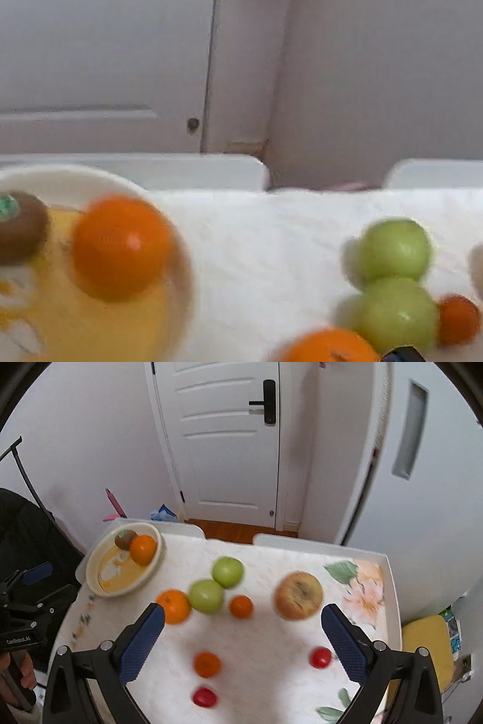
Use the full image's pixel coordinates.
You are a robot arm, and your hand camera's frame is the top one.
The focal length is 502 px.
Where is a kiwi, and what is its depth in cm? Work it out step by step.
Position in the image: (2, 227)
Endpoints: (2, 193), (2, 265)
Size in the image = 265 - 193 = 72 px
Real size ≈ 4.6 cm
Distance = focal length * real size / size in the image = 502 * 4.6 / 72 = 32.1 cm
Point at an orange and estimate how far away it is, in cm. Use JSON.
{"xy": [121, 245], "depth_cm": 27.8}
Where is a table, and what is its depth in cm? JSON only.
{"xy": [247, 265], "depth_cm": 33.3}
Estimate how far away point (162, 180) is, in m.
0.361
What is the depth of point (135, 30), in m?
1.164
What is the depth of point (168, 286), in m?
0.306
